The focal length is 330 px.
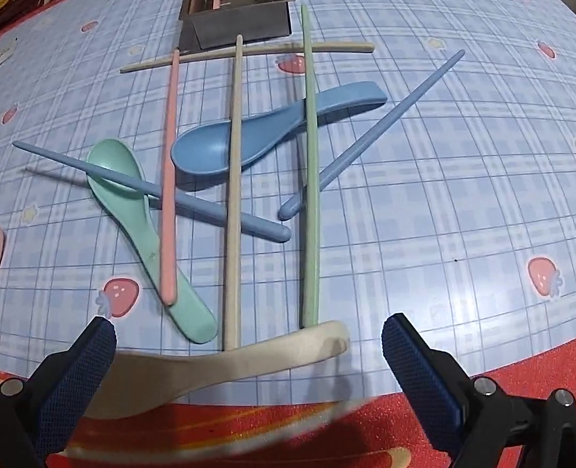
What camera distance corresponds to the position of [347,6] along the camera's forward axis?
0.269 meters

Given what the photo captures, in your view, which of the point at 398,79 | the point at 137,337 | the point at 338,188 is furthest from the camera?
the point at 398,79

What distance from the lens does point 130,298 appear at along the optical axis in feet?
0.563

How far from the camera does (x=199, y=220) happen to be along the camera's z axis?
0.617ft

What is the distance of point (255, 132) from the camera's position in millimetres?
195

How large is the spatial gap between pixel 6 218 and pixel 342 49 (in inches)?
12.41

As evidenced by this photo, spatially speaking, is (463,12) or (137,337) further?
(463,12)

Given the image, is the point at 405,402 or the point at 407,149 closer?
the point at 405,402

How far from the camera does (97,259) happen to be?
183 millimetres

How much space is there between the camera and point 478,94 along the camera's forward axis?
0.703 feet

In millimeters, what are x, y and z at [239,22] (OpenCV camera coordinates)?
(-36, -174, 231)

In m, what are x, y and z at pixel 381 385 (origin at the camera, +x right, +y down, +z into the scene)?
(0.048, 0.074, 0.147)

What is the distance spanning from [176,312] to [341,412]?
0.310 ft

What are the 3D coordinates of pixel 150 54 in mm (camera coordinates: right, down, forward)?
(-126, -172, 262)

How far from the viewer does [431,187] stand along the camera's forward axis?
0.610 feet

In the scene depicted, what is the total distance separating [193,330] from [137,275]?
5.3 cm

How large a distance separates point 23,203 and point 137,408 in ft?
0.634

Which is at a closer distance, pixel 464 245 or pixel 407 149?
pixel 464 245

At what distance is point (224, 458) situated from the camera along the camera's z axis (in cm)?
13.6

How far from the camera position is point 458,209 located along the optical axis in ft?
0.588

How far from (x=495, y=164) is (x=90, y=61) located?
0.389 meters

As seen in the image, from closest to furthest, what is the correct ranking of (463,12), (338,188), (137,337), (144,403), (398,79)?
(144,403) < (137,337) < (338,188) < (398,79) < (463,12)

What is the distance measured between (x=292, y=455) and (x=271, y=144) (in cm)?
17.1
